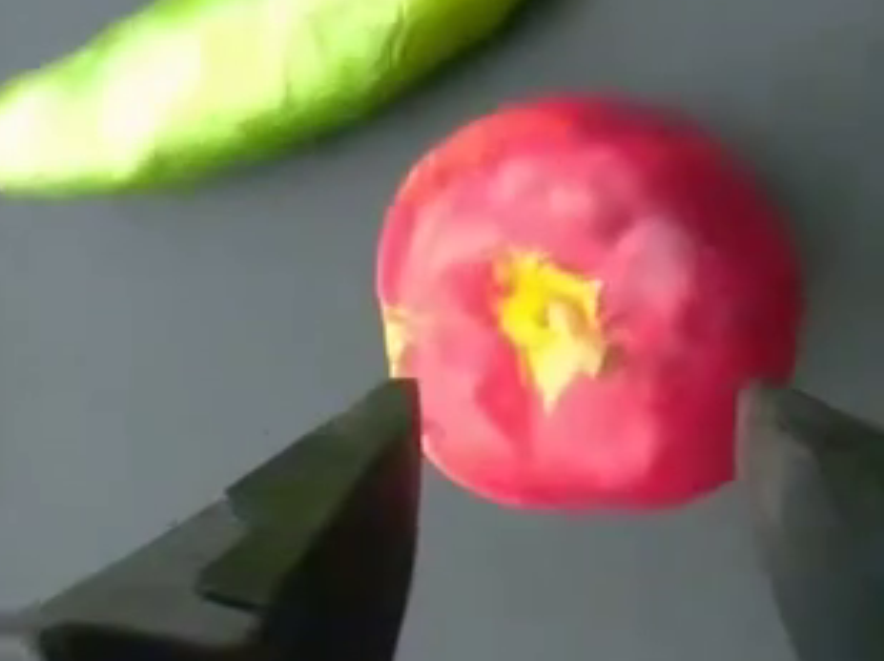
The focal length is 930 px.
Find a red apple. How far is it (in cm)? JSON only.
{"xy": [582, 307], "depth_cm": 14.4}
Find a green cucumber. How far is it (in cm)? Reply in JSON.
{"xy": [270, 21], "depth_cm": 19.6}
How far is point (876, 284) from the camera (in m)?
0.207
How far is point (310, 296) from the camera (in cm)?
25.1
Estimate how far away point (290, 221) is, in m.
0.249
